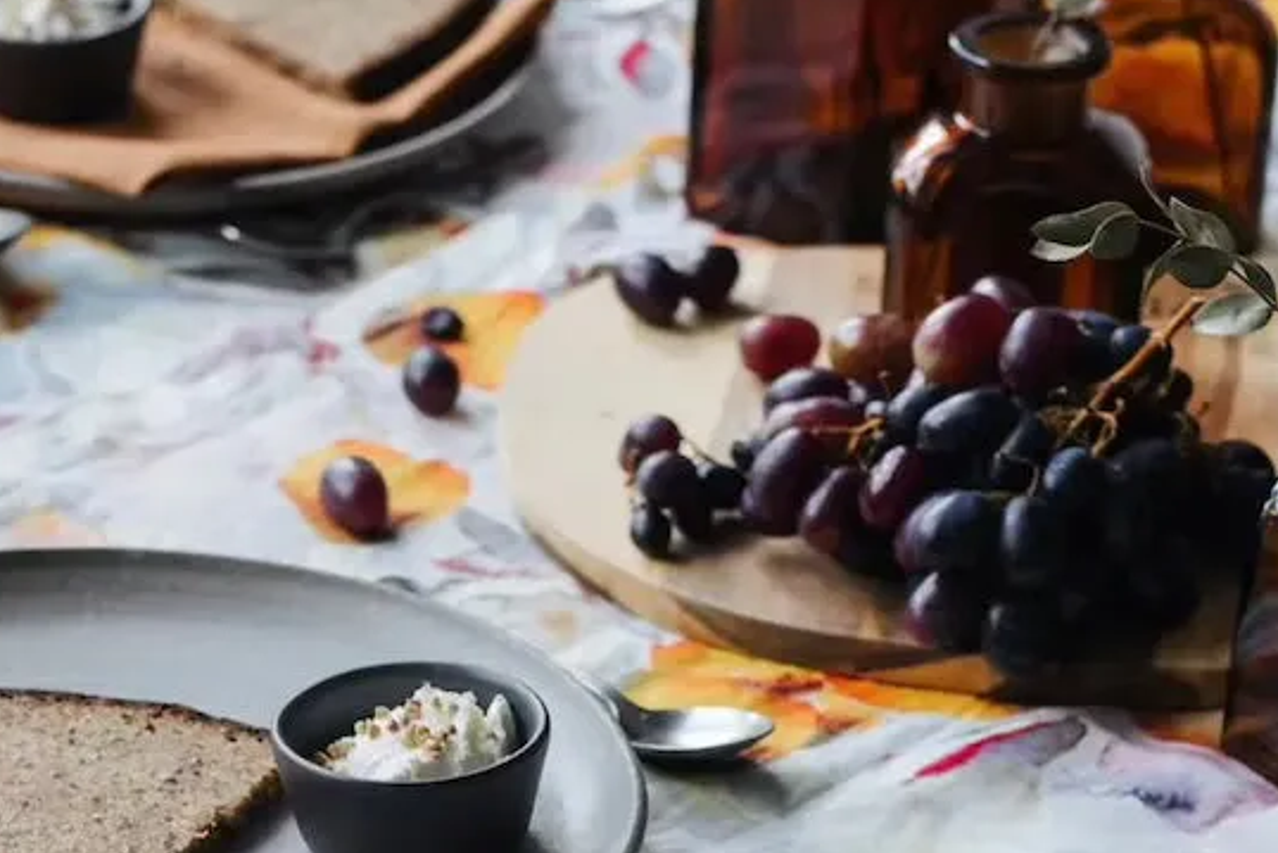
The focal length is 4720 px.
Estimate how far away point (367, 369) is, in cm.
135.6
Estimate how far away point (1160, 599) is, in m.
1.185
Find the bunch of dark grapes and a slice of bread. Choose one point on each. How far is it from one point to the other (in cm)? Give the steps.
Bunch of dark grapes: at (977, 471), depth ≈ 117.3 cm
Slice of bread: at (43, 809), depth ≈ 106.9 cm
Difference in the image plane ≈ 23.4 cm
Depth difference = 117.3 - 106.9 = 10.4 cm
Distance = √(difference in the image plane² + depth difference²) = √(23.4² + 10.4²) = 25.6 cm
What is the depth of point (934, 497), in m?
1.175
